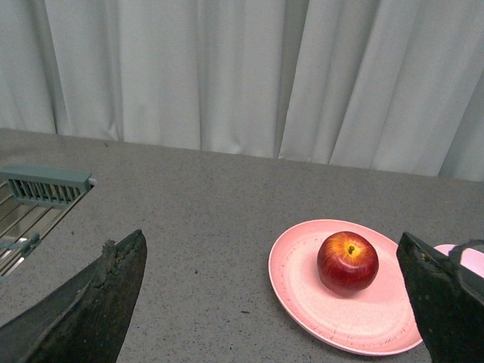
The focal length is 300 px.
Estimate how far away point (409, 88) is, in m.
0.64
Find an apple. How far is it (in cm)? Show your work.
Location: (349, 265)
Endpoints: (347, 231), (347, 295)
Size in the image = 295 - 231 = 64 px
Physical size ≈ 8.4 cm
Distance = focal length × physical size / size in the image = 300 × 8.4 / 64 = 39.4 cm
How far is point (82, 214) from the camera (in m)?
0.55
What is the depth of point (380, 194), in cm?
65.8
